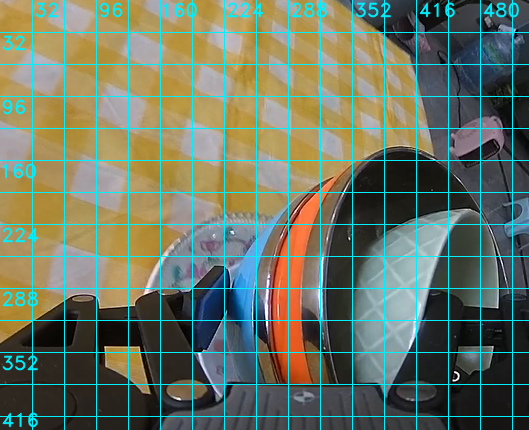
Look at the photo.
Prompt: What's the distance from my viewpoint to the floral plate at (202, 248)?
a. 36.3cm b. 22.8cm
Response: b.

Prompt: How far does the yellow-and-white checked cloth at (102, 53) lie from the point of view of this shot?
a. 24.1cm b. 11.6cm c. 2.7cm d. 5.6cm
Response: a.

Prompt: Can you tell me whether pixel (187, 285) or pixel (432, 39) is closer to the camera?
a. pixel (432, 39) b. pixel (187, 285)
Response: b.

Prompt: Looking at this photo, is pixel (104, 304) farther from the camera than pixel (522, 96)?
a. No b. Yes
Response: a.

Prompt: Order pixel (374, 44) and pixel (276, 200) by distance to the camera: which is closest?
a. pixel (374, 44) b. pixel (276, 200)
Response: b.

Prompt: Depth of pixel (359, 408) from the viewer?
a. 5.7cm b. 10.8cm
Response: a.

